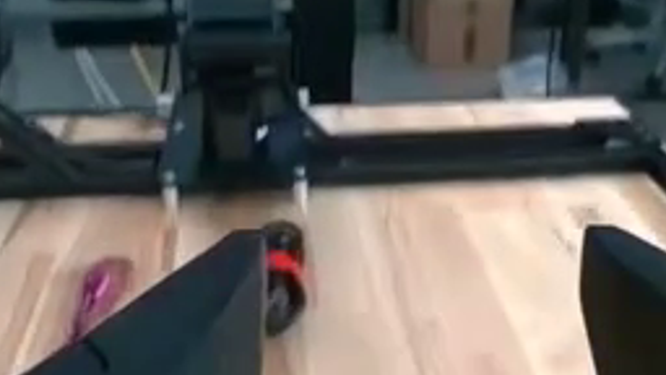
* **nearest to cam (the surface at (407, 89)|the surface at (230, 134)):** the surface at (230, 134)
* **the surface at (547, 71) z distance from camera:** 276.9 cm
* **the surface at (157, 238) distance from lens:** 64.0 cm
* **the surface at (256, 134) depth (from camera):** 70.7 cm
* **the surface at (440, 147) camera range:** 75.4 cm
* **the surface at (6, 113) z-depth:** 67.3 cm
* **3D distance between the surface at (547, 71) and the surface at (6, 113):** 233.5 cm
